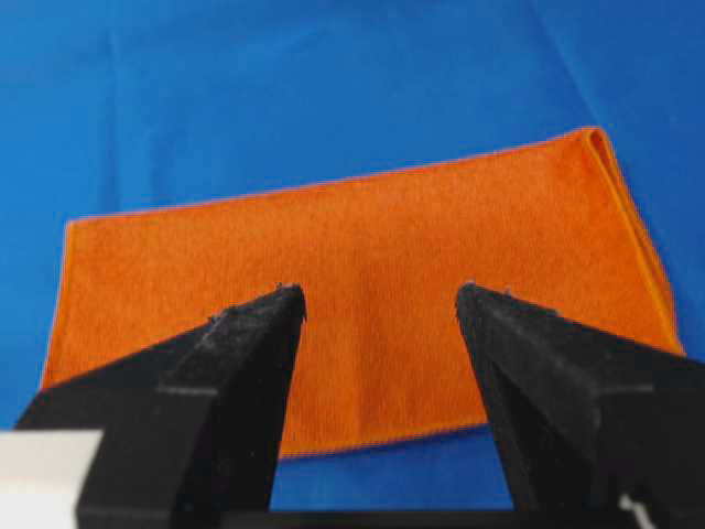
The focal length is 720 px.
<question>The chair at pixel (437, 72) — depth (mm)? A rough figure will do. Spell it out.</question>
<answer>Not in view</answer>
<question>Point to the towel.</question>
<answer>(364, 287)</answer>
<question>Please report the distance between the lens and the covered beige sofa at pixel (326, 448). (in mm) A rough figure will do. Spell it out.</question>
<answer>Covered beige sofa not visible</answer>
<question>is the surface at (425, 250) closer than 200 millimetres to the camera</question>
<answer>No</answer>
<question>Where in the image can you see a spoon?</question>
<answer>Spoon not found</answer>
